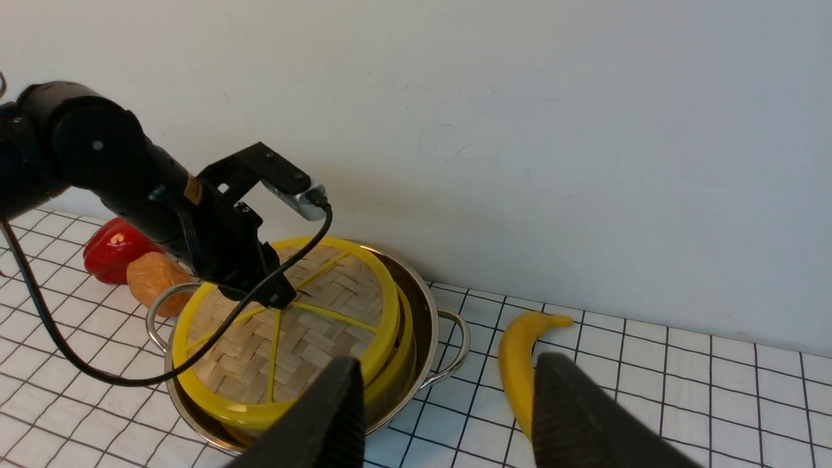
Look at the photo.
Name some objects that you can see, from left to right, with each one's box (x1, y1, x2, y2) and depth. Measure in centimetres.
- brown potato: [126, 252, 192, 318], 72.8 cm
- yellow round woven container: [171, 238, 400, 430], 60.4 cm
- yellow round woven container: [365, 285, 416, 421], 57.2 cm
- yellow banana: [498, 311, 573, 441], 63.8 cm

